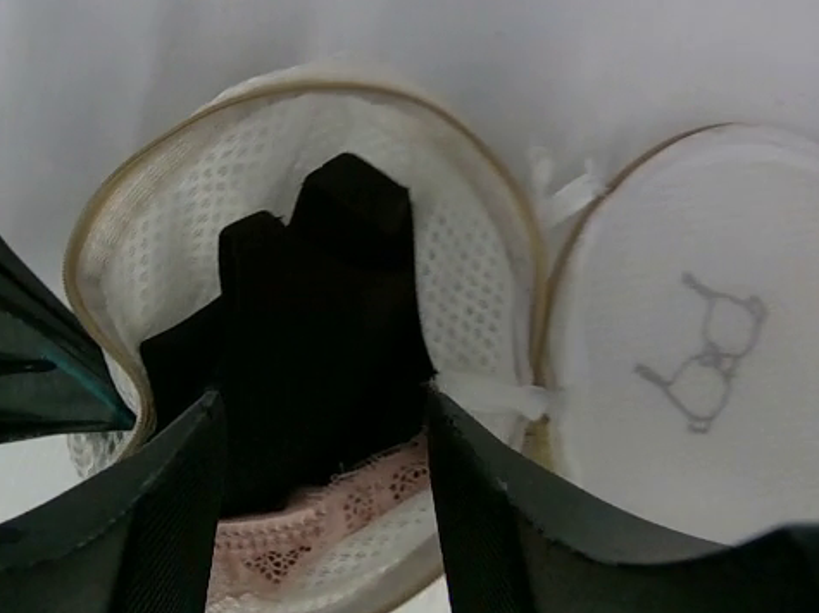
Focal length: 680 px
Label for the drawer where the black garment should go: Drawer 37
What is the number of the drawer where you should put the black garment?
37

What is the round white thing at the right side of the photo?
The lid of a mesh laundry bag

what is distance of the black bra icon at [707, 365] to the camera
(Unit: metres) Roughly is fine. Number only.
0.26

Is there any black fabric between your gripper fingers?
Yes, there is

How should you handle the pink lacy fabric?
Gently, without snagging the lace

